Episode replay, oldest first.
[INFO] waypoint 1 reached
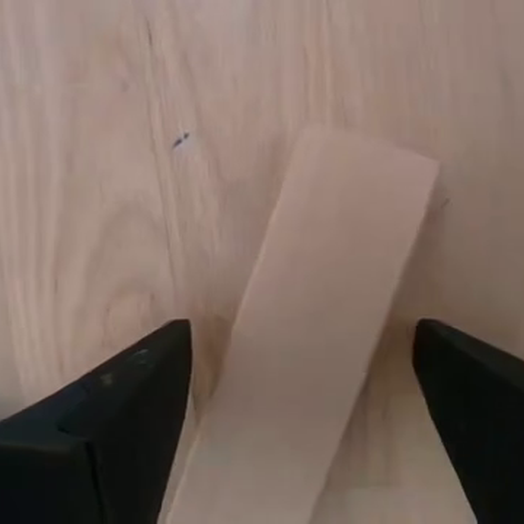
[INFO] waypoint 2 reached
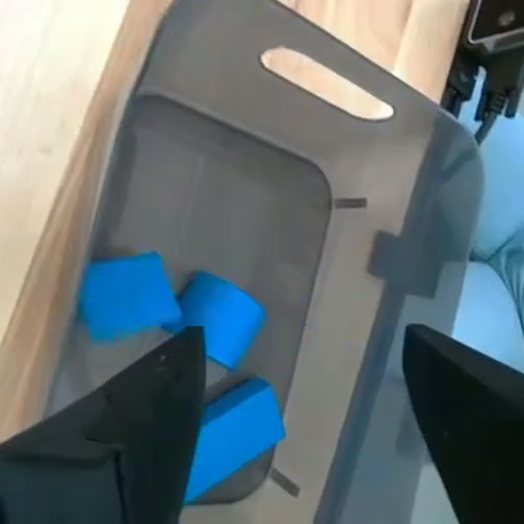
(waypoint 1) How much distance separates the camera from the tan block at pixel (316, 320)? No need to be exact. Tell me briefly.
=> I'd say 103 mm.
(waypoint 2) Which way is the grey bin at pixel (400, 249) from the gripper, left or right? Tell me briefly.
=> Hmm, right.
